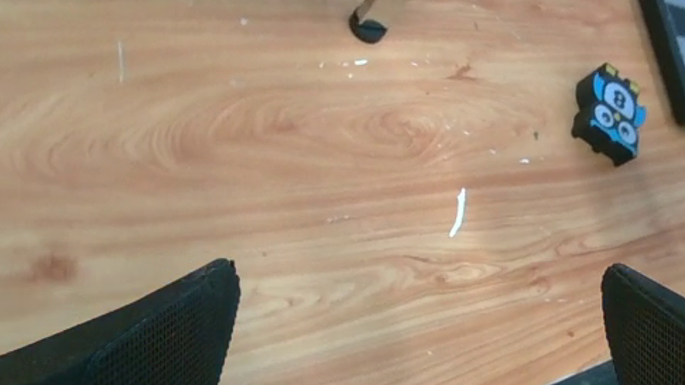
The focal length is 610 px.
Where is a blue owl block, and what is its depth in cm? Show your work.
Pixel: (609, 117)
Endpoints: (576, 89), (637, 134)
Apparent span = sqrt((637 - 576)^2 + (134 - 89)^2) = 76 px
Physical span: about 5.5 cm
Distance = focal length * physical span / apparent span = 610 * 5.5 / 76 = 44.1 cm
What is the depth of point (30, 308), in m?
0.237
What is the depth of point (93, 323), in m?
0.102
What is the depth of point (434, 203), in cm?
35.4
